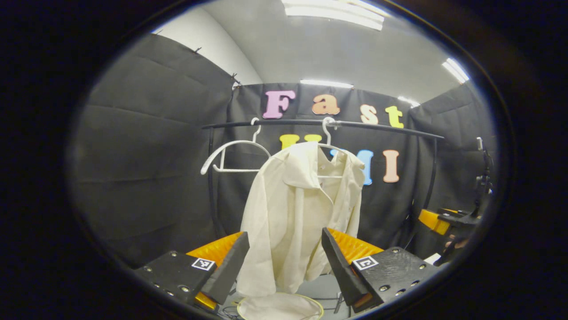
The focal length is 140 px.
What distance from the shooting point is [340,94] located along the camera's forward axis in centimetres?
106.4

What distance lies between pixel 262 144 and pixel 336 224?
892 mm

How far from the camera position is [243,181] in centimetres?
107.4

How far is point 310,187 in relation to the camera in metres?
0.31

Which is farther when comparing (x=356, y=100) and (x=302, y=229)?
(x=356, y=100)

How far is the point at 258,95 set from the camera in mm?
1206

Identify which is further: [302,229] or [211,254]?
[302,229]

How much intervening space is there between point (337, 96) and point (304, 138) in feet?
1.85

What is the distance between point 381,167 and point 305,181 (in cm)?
97.7

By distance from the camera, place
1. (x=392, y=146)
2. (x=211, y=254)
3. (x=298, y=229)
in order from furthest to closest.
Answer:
(x=392, y=146) > (x=298, y=229) > (x=211, y=254)

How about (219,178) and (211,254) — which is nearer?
(211,254)

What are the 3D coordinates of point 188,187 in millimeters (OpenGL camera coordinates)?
(-669, -201, -818)

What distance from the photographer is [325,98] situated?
1.09 metres

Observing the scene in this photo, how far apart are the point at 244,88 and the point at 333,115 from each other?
3.081 feet

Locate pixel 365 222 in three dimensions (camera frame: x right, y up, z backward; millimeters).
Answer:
(666, -559, -911)

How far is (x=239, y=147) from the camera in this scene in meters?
1.10

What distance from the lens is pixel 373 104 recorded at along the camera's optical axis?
3.243ft

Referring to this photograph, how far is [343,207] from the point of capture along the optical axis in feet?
1.28

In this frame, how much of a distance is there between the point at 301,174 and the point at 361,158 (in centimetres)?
87.6

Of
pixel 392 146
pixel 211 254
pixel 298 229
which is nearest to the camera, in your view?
pixel 211 254

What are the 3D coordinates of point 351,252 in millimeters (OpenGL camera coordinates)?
(54, -82, -81)

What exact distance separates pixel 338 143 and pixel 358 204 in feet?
2.17

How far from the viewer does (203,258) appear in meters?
0.07
